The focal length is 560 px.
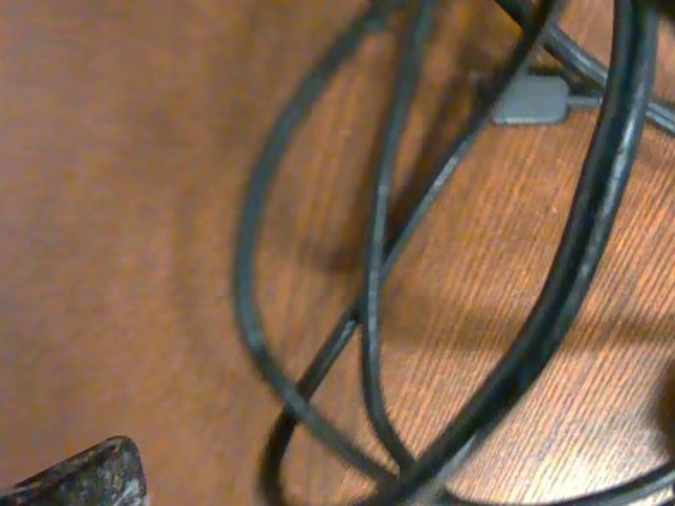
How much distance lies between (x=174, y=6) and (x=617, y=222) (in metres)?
0.150

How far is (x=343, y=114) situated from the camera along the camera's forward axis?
17.5cm

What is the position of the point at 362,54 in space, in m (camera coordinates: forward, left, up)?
(0.169, -0.008, 0.059)

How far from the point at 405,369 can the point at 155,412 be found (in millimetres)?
100

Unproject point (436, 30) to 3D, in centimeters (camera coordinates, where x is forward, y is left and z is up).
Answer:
(16.1, -2.9, 6.4)

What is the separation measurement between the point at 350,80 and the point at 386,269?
0.060 m

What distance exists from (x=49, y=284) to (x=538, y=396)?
0.594ft

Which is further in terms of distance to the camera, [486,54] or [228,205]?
[228,205]

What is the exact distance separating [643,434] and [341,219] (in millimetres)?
123

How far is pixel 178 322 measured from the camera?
8.31 inches

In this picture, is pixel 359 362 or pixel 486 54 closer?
pixel 486 54

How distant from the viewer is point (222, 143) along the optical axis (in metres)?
0.189

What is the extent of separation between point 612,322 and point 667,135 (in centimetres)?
5.9

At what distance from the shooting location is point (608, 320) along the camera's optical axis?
0.545ft

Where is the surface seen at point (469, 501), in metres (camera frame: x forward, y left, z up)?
(0.191, -0.047, -0.089)

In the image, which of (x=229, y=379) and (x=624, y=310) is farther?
(x=229, y=379)

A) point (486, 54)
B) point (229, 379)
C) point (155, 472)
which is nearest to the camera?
point (486, 54)

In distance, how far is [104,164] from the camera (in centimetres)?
20.4

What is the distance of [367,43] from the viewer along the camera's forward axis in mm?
168

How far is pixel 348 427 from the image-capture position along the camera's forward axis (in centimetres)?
20.2

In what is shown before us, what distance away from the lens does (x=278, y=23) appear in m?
0.175

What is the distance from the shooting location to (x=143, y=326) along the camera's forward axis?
216mm

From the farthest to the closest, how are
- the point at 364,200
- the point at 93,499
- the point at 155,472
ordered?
the point at 155,472 → the point at 364,200 → the point at 93,499
